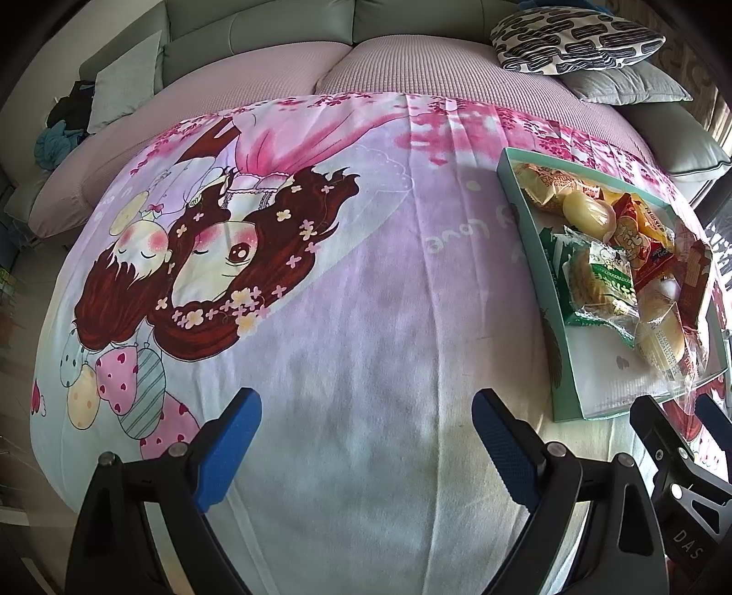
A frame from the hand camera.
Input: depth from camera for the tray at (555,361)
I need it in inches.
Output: 5.5 inches
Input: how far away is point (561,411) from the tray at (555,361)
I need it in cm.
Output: 3.1 centimetres
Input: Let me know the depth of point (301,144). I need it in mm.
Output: 252 millimetres
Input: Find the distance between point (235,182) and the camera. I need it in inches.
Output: 9.1 inches
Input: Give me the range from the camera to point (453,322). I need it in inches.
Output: 6.6 inches
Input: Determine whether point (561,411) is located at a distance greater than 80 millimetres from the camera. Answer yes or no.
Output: Yes
